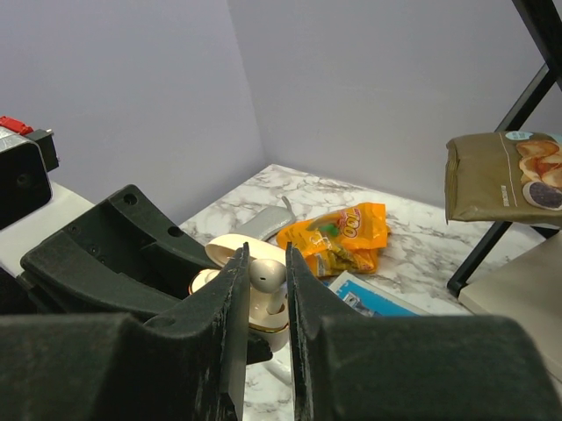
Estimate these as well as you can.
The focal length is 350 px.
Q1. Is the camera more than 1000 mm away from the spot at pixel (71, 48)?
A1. no

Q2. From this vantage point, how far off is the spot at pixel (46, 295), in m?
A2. 0.169 m

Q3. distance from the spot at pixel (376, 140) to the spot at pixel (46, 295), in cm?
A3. 70.8 cm

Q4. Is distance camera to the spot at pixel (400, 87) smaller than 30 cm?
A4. no

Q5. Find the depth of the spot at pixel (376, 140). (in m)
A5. 0.765 m

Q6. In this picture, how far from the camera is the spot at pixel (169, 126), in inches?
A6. 31.3 in

